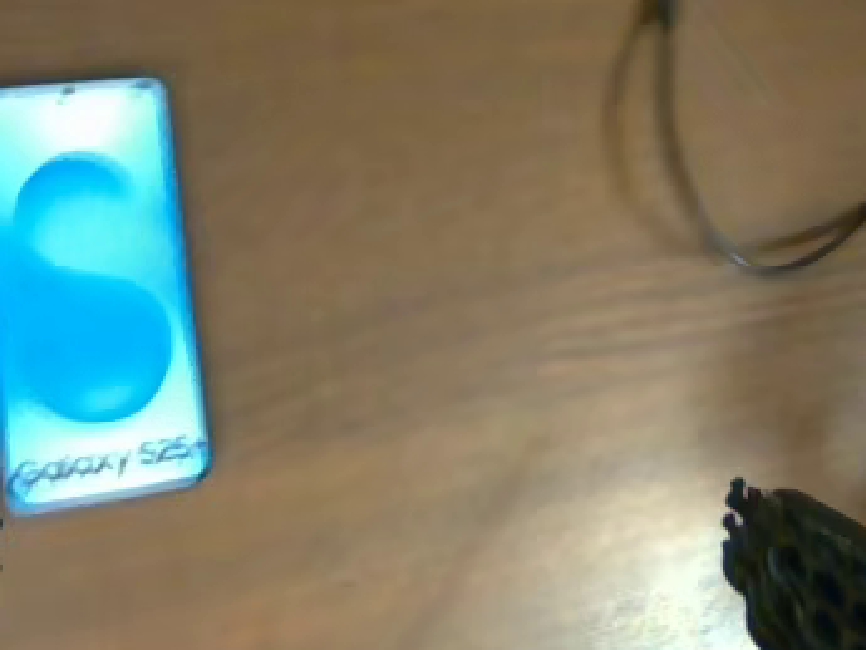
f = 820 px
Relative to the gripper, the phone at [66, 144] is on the left.
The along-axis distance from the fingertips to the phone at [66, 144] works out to 22.6 centimeters.
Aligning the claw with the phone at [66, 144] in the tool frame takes 12.0 centimeters to the left and 3.4 centimeters down.
